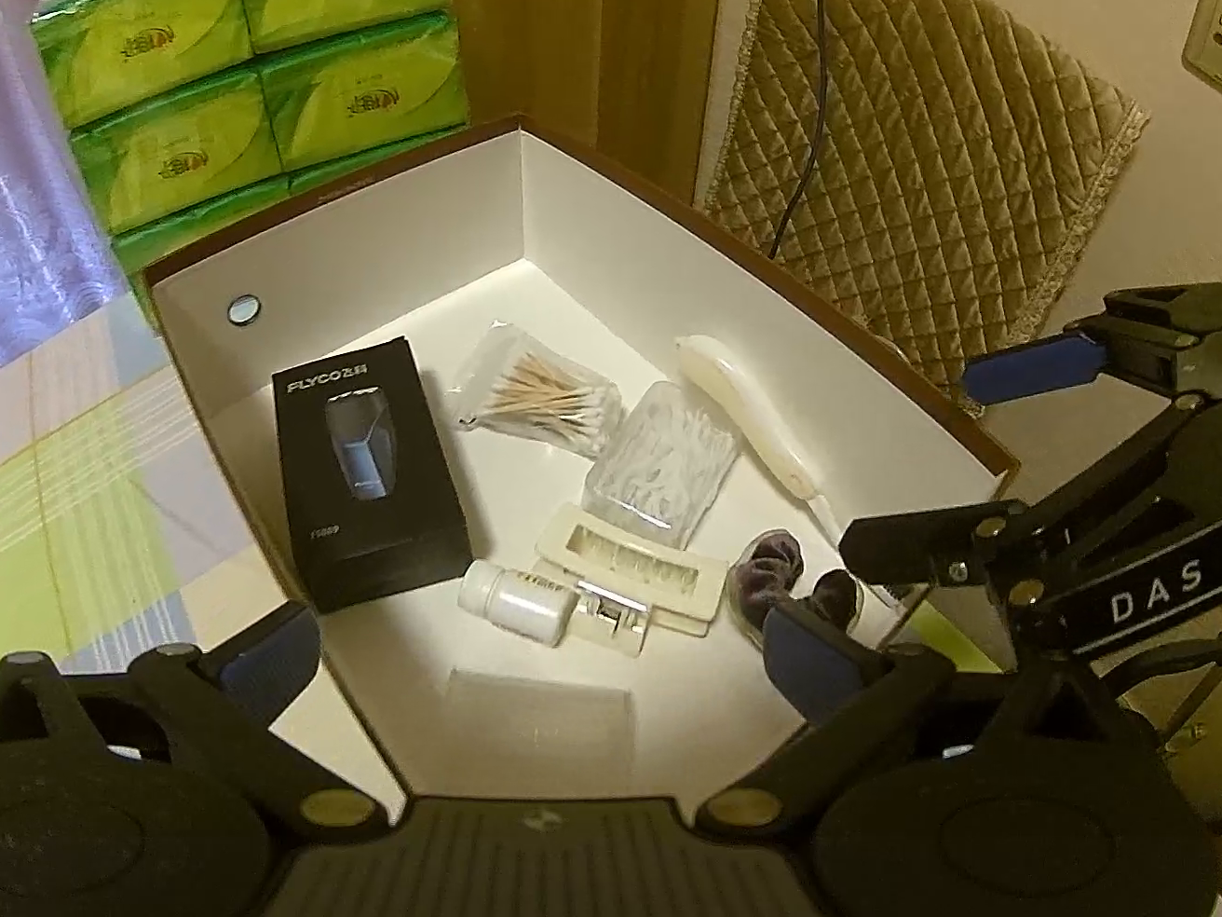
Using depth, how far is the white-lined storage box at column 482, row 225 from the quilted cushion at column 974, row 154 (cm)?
About 47.3 cm.
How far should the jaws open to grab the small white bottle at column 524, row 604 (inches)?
Close to 1.1 in.
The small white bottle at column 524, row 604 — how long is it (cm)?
5.1 cm end to end.
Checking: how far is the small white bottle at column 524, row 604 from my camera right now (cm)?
That's 30.2 cm.
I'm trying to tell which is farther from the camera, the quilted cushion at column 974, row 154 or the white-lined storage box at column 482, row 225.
Farther: the quilted cushion
